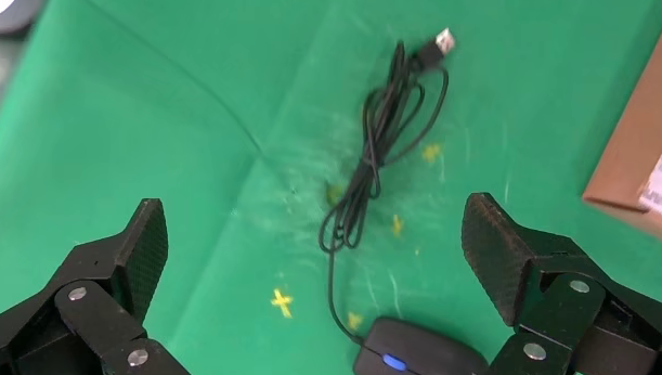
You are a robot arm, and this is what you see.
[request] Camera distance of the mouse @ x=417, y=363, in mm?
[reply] 355
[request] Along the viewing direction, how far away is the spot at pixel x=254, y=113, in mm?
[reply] 302
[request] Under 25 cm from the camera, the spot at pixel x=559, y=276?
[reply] yes
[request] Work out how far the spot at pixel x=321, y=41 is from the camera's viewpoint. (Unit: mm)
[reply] 308
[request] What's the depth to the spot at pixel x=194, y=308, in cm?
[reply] 31.3
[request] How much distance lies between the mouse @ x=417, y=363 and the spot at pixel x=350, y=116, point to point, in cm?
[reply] 18.7
